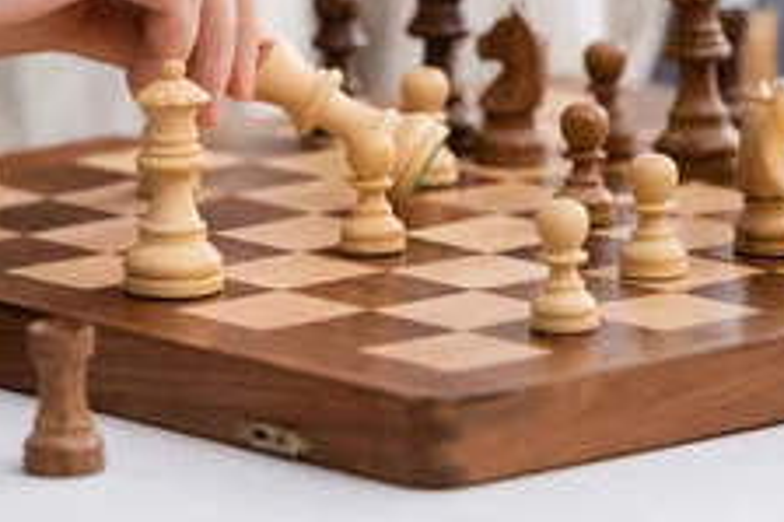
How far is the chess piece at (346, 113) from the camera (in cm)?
196.2
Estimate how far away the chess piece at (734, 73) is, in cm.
211.2
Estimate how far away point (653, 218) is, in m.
1.845
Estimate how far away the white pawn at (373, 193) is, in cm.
189.0
